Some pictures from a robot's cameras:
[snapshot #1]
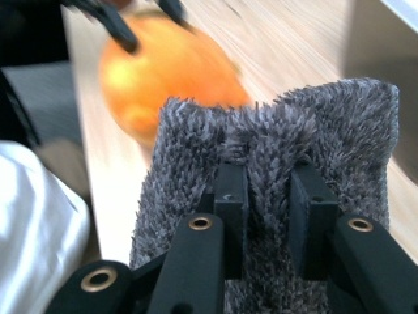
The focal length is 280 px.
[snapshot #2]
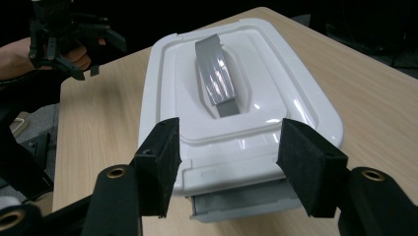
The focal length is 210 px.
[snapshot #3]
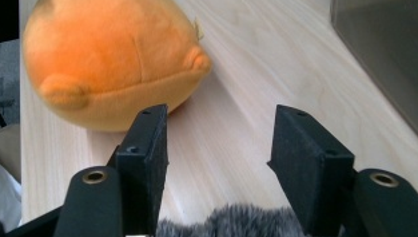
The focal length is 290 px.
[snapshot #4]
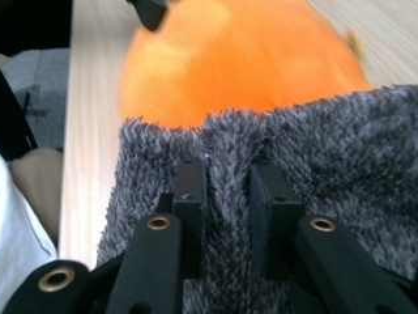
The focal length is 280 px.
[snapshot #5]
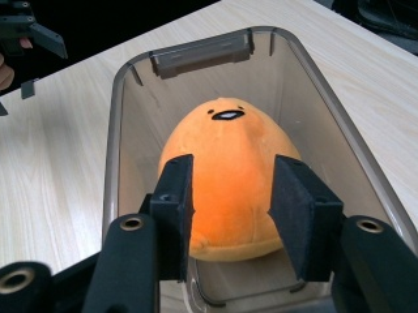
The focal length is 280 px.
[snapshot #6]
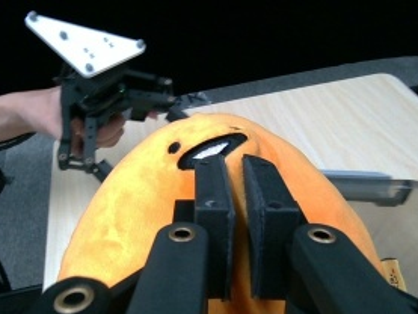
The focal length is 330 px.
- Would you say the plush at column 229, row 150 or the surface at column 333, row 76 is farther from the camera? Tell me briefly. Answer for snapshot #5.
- The surface at column 333, row 76 is deeper.
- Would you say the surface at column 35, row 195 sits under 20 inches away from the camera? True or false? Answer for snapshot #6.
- false
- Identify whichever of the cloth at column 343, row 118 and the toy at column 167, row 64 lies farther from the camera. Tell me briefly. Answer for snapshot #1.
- The toy is further away.
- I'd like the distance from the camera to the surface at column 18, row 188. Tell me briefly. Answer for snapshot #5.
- Maybe 14.2 inches.
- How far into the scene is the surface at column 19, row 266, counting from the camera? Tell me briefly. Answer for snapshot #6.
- Looks like 41.8 inches.
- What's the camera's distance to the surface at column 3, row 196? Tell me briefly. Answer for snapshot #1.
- It's about 12.9 inches away.
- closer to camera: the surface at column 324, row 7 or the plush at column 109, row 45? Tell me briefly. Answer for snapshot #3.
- It looks like the plush at column 109, row 45 is nearer.
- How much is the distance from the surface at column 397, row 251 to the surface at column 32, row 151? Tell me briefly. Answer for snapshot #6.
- Best guess: 57.5 inches.
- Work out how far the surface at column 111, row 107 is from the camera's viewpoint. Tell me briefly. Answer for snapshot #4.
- Estimated at 9.3 inches.
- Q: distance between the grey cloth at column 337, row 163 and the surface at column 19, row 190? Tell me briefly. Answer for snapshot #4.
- Approximately 11.3 inches.
